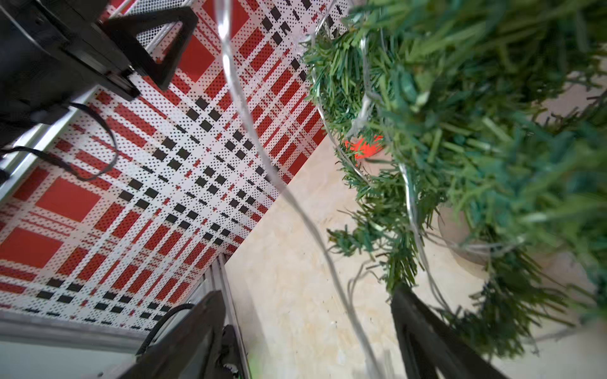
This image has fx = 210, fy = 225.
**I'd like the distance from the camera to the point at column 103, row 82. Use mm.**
~166 mm

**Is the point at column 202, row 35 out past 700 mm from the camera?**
no

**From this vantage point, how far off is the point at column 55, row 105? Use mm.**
~155 mm

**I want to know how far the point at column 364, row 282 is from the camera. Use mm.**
~317 mm

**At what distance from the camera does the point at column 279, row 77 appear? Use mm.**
~544 mm

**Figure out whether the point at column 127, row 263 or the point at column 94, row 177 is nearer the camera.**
the point at column 94, row 177

